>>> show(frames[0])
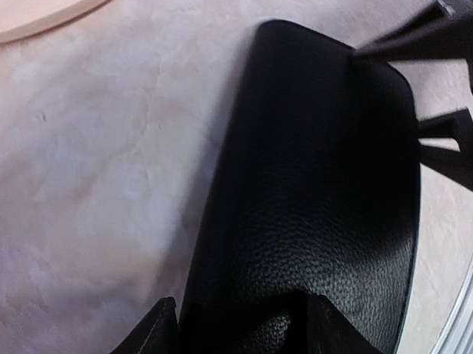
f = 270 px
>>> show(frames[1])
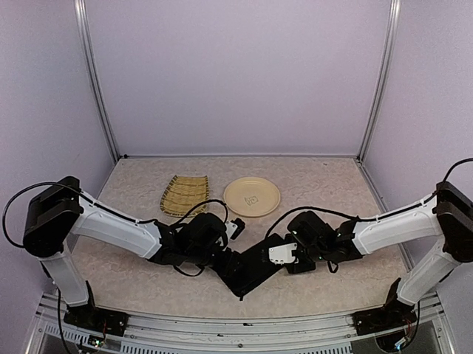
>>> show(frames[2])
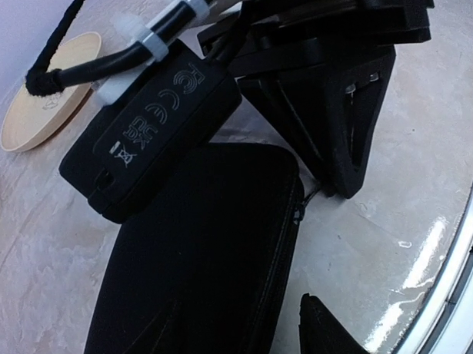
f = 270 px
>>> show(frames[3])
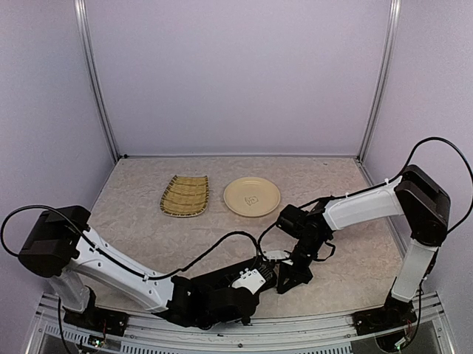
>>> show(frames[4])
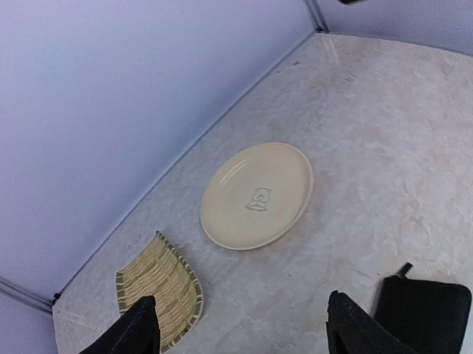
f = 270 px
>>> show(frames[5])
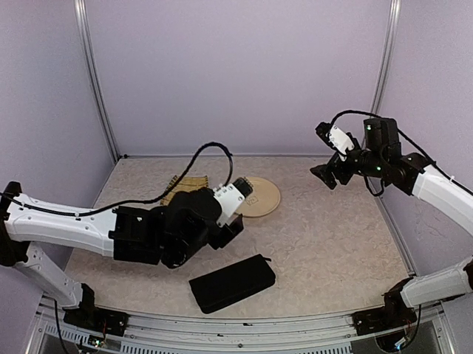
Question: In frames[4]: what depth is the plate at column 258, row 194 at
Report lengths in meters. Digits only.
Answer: 0.449

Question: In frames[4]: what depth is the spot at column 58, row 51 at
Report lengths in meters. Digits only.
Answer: 0.418

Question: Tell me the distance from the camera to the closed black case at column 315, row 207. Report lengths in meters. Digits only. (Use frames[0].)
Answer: 0.118

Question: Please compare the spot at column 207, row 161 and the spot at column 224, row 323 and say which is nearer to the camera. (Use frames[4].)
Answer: spot at column 224, row 323

